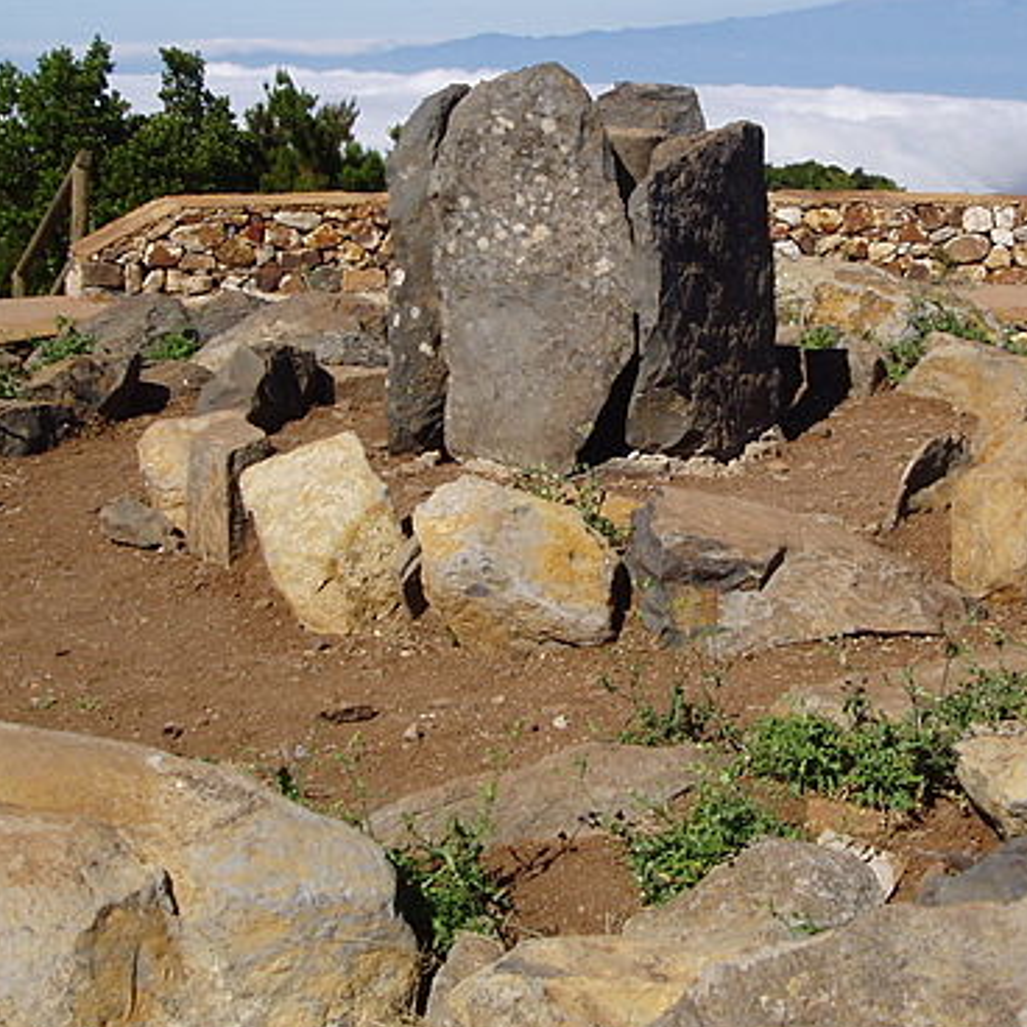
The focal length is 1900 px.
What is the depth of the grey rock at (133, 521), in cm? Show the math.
Edge pixels: (97, 519), (181, 537)
Physical span ≈ 37.7 cm
Apparent span = sqrt((181 - 97)^2 + (537 - 519)^2) = 86 px
Depth = focal length * physical span / apparent span = 1900 * 37.7 / 86 = 832.9 cm
